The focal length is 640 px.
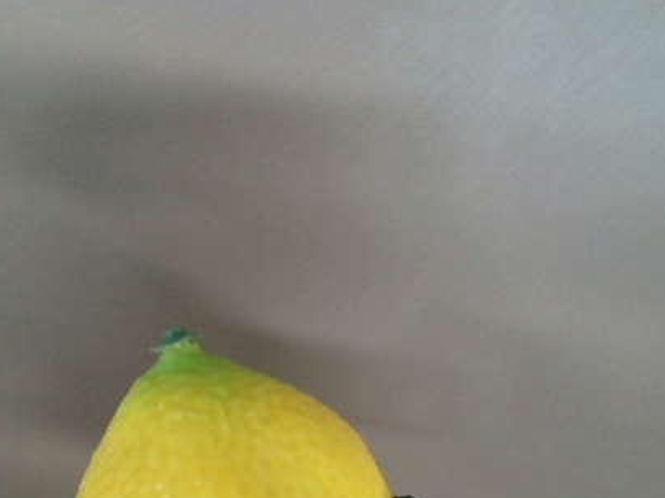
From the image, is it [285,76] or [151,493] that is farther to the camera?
[285,76]

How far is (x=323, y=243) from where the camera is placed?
0.672 ft

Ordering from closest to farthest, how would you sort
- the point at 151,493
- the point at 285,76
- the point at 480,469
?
1. the point at 151,493
2. the point at 285,76
3. the point at 480,469

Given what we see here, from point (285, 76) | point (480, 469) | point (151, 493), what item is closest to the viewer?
point (151, 493)

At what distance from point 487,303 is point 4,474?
18.2 cm

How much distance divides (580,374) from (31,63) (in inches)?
7.93

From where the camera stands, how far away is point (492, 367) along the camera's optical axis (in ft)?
0.72

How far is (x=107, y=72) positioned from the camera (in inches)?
7.42

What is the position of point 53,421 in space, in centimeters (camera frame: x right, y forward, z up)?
(-9.8, 21.5, -6.1)

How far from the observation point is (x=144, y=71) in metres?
0.19

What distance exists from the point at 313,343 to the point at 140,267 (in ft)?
0.20

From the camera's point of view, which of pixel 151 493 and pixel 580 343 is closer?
pixel 151 493

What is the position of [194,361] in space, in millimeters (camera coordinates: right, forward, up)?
(-29, 133, -24)

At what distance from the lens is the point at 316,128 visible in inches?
7.71

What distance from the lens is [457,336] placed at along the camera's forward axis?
0.22 metres

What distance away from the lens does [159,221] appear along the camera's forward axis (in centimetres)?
20.2

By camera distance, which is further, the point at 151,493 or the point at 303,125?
the point at 303,125

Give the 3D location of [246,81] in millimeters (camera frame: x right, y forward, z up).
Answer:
(-26, 191, 50)

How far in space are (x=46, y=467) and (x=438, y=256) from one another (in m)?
0.16

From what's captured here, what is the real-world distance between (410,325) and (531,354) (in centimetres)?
4.3

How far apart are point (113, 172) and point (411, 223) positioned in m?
0.10

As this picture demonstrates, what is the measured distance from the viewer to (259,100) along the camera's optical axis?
0.631 feet

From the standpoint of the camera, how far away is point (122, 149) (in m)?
0.19
